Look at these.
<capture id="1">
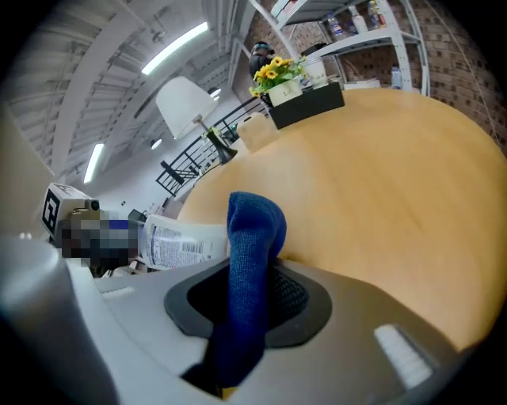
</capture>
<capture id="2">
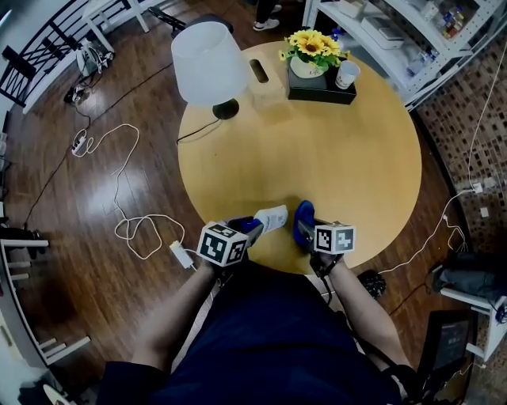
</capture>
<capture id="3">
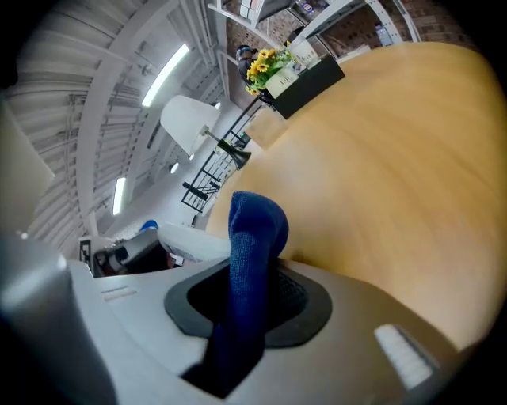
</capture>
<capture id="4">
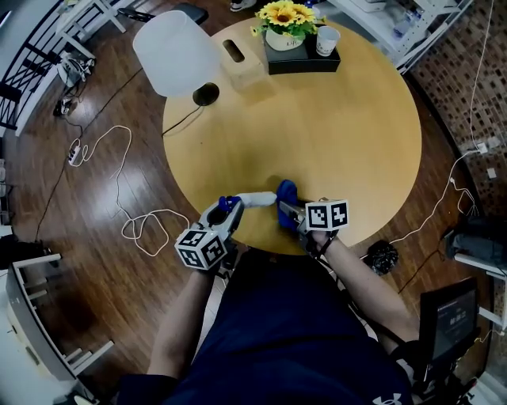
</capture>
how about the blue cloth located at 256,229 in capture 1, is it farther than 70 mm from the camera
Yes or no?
Yes
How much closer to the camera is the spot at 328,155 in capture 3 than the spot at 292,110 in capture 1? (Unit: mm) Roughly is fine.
187 mm
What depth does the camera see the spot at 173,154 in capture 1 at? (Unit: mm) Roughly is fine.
Approximately 3871 mm
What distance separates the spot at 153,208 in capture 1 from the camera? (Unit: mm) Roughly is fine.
Approximately 3293 mm
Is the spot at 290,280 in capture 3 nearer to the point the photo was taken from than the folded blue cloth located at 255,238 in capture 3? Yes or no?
Yes
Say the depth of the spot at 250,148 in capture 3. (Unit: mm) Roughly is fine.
Approximately 556 mm
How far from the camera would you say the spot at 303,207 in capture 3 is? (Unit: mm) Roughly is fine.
Approximately 141 mm
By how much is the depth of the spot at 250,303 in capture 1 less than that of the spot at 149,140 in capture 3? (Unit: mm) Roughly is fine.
2456 mm
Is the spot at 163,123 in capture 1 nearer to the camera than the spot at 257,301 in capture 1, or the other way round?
The spot at 257,301 in capture 1
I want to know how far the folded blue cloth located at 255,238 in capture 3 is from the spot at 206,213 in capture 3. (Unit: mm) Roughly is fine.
Approximately 3853 mm
